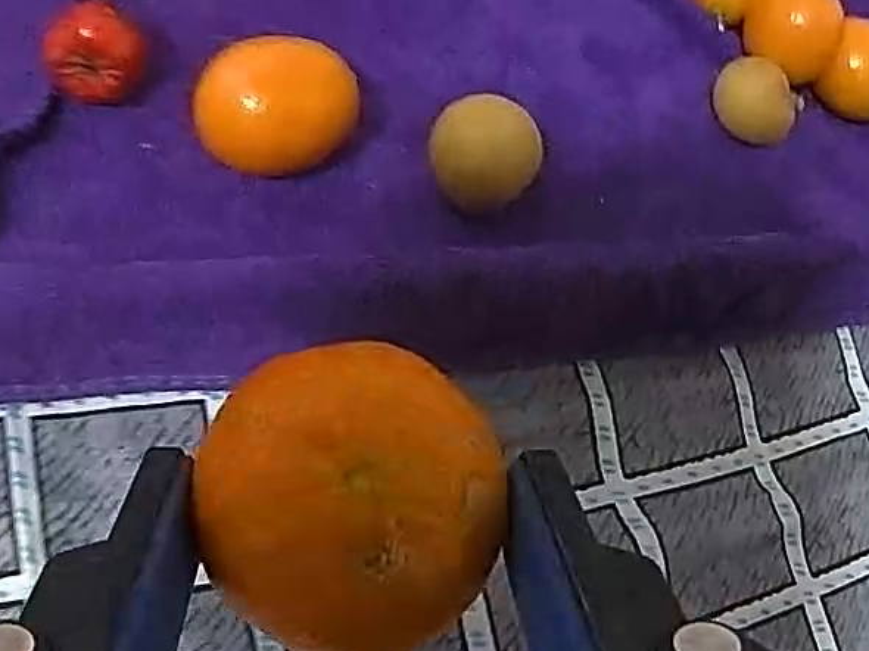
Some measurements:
With x increasing rightward, is the step dx from the image centre to the small red fruit near (90, 47) positive?

no

On a mirror-reversed display of this view, which side of the orange near (345, 473) would the small red fruit near (90, 47) show up on, right or left?

right

Suppose a toss meant for the orange near (345, 473) hit the yellow-green fruit near (483, 142) instead. Did it go wide to the right or left of the target, as seen by the camera?

right

A list sorted from nearest to farthest from the camera puts the yellow-green fruit near (483, 142) before the orange near (345, 473). Is that order correct or wrong?

wrong

